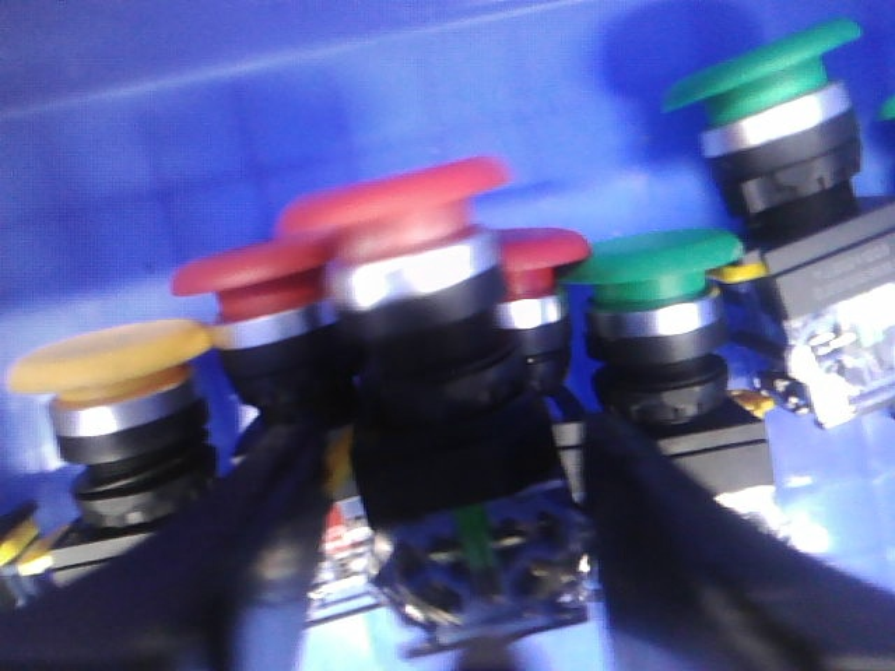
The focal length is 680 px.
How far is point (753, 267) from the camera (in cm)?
14.2
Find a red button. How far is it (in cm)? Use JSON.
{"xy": [266, 278], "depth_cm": 12.6}
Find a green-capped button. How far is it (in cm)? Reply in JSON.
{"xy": [781, 70], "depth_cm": 13.3}
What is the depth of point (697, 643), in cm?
7.0
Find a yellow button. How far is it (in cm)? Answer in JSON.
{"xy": [122, 362], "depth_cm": 12.6}
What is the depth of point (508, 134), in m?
0.163
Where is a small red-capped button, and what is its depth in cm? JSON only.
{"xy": [533, 252], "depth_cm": 12.9}
